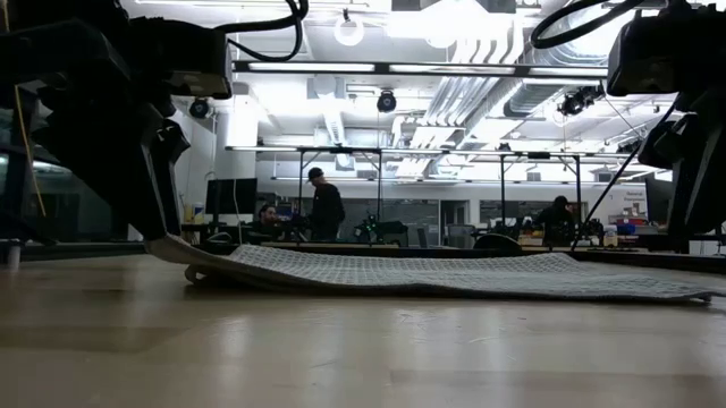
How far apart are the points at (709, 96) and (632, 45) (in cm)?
5.8
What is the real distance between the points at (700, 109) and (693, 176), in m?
0.050
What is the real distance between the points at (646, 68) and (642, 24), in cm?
3.0
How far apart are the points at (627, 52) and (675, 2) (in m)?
0.033
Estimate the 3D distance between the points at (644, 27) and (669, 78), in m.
0.047
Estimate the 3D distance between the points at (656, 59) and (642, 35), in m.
0.017
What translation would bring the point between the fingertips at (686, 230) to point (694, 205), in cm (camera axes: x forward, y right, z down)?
-1.3, -0.7, -1.5
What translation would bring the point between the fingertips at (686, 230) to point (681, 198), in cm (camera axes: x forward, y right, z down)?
1.5, 0.9, -2.0
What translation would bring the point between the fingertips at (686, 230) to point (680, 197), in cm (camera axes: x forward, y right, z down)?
1.5, 0.9, -2.0
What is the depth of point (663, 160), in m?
0.314
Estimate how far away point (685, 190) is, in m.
0.242
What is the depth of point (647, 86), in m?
0.264
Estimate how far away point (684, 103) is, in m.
0.264
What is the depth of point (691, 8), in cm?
21.5
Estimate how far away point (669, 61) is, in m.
0.236
